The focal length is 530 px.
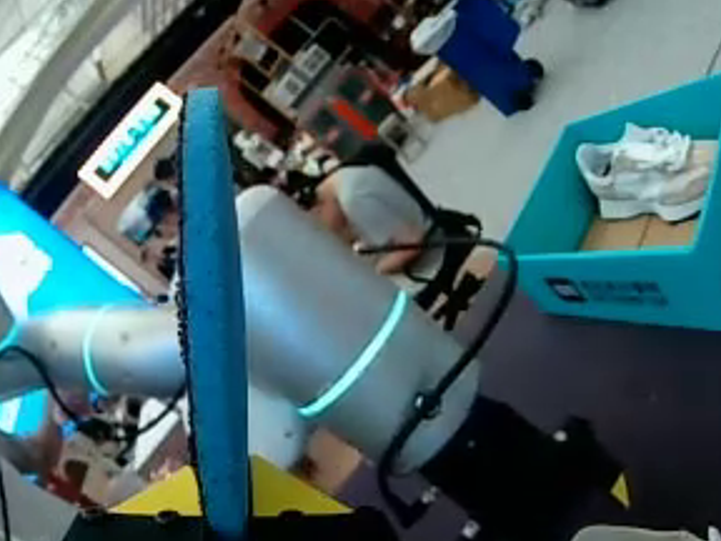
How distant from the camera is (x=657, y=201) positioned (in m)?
0.694

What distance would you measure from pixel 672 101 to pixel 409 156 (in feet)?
15.455

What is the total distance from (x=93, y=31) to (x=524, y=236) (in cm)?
610.1

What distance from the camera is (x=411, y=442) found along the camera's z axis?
0.297m

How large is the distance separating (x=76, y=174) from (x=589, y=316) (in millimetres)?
6868

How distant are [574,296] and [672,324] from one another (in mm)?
163

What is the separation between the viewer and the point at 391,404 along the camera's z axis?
291mm

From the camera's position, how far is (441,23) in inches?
132.44

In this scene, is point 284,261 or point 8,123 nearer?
point 284,261

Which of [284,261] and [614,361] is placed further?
[614,361]

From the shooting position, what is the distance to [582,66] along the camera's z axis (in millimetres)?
3176

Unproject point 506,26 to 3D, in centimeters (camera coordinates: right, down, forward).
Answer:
(114.3, -172.1, 345.1)

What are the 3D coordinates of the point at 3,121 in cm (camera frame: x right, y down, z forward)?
(-411.8, -181.2, 500.6)

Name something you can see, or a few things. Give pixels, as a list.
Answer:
- insole (214, 304)

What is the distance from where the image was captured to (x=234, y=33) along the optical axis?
6521 mm

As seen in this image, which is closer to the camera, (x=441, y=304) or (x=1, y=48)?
(x=441, y=304)

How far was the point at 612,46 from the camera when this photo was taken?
2934 millimetres

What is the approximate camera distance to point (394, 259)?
6.701ft
